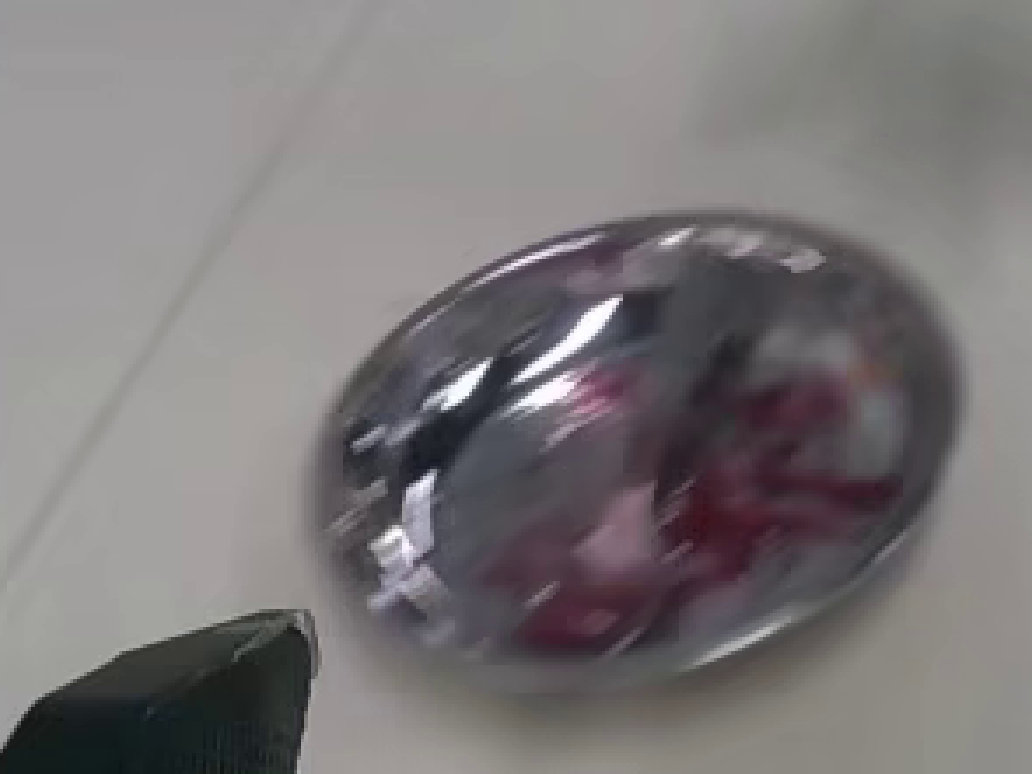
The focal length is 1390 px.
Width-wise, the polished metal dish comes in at 13.2cm.
